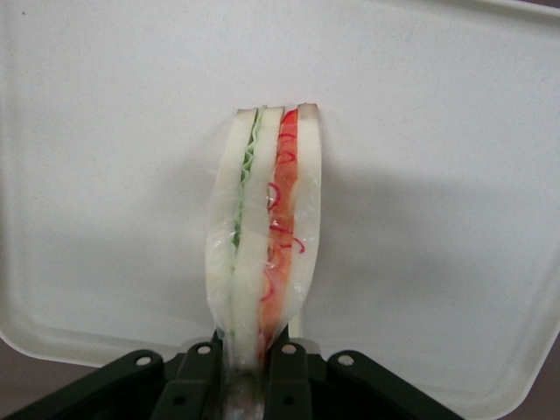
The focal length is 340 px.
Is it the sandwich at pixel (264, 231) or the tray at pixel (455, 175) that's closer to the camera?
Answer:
The sandwich.
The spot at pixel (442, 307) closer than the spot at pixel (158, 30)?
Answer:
No.
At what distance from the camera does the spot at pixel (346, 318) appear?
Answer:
237 mm.
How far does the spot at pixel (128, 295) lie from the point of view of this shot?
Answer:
235 mm.
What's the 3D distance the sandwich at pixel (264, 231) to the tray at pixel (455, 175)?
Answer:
137 mm.
